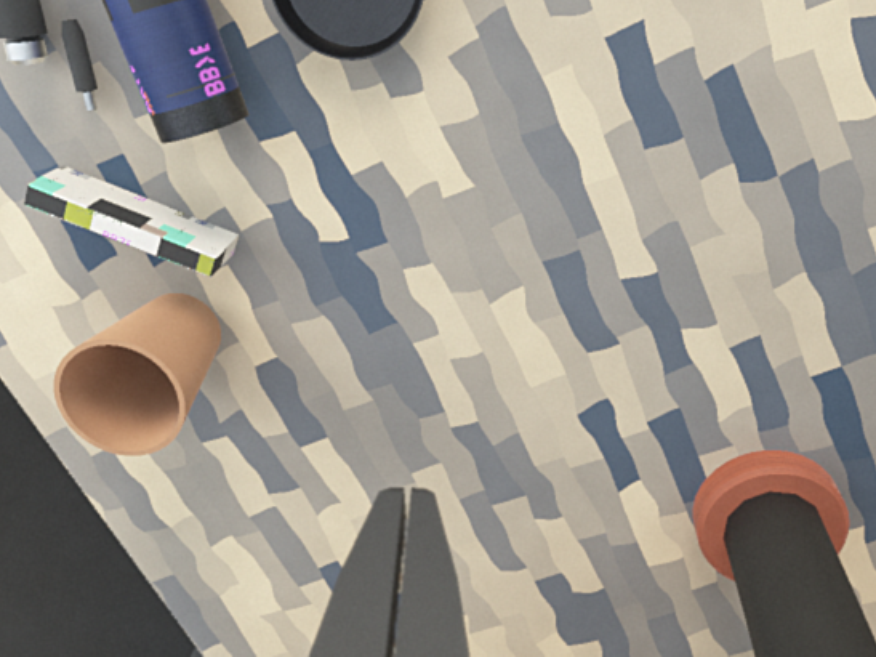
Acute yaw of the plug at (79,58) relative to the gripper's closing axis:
84°
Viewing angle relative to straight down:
27°
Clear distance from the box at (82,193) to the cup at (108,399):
3.1 centimeters
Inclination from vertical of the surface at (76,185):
0°
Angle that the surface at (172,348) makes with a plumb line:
7°
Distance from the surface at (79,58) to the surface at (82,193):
7.0 centimeters
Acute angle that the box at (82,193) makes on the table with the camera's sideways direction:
21°
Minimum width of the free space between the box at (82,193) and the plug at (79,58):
3.8 centimeters
